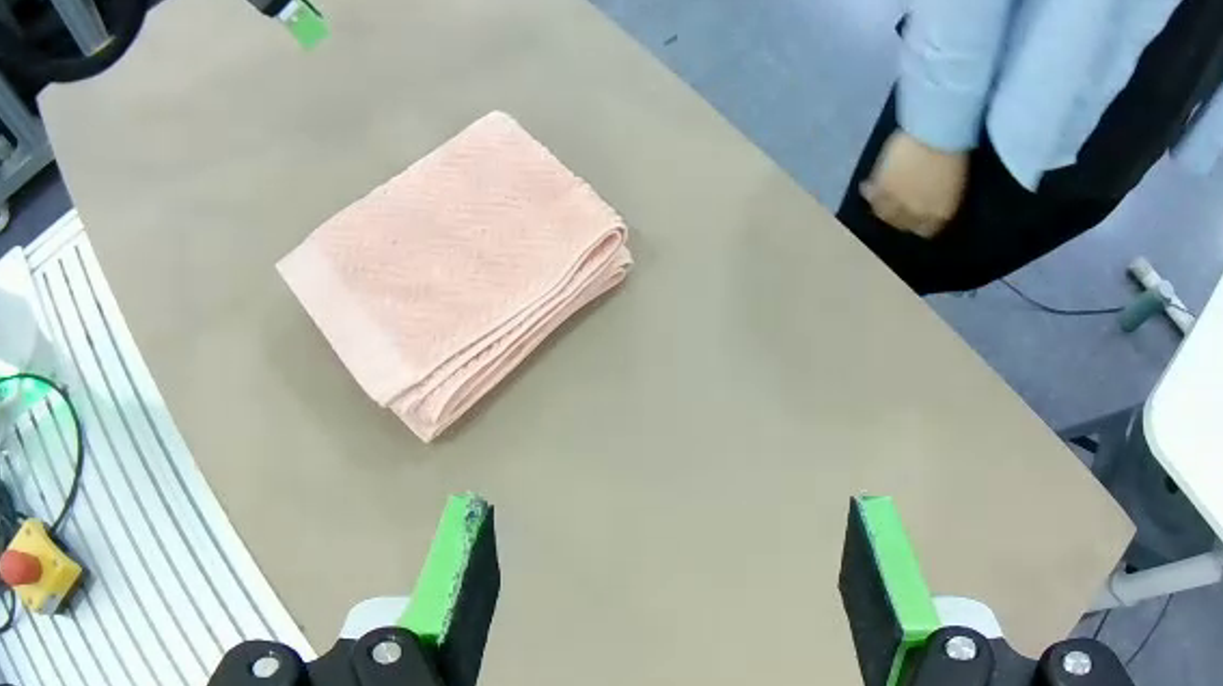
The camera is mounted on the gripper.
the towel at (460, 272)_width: 25 cm.
